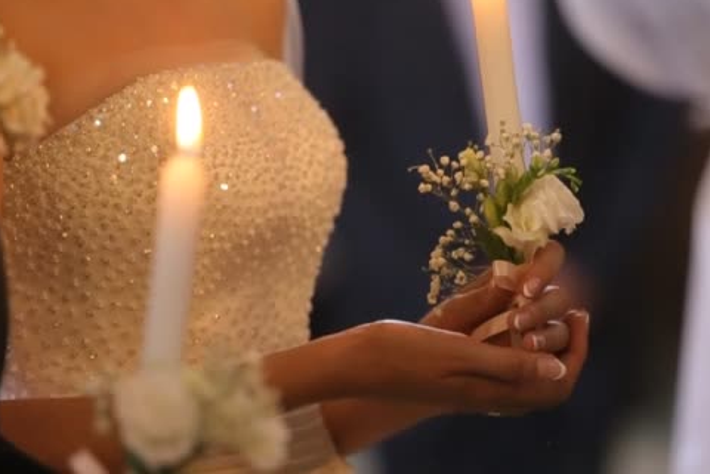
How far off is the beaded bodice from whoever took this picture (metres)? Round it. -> 1.9
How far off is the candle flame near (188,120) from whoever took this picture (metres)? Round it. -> 1.2
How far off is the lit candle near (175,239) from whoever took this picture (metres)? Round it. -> 1.2
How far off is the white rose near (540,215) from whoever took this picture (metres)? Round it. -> 1.5
